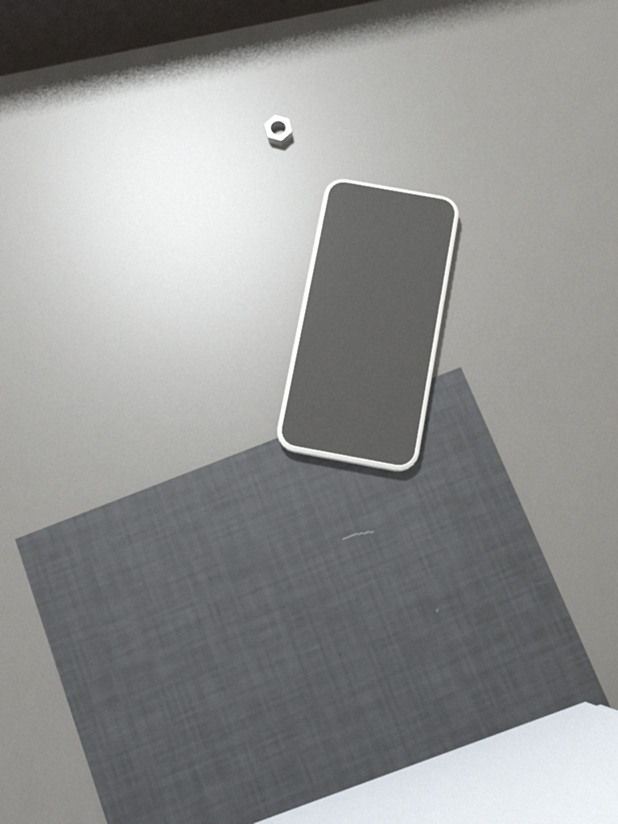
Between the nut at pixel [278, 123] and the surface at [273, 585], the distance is twenty-five centimetres.
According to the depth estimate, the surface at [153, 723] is forty-four centimetres from the camera.
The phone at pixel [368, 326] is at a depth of forty-seven centimetres.
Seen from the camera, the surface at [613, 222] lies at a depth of forty-nine centimetres.
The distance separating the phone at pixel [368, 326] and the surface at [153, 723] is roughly twenty-two centimetres.
